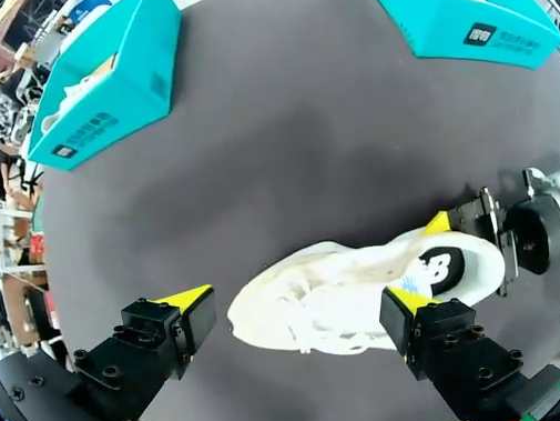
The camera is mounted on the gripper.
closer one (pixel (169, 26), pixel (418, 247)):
pixel (418, 247)
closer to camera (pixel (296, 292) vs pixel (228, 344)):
pixel (296, 292)
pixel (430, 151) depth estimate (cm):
25
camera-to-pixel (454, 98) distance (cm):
25
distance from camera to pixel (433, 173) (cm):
25
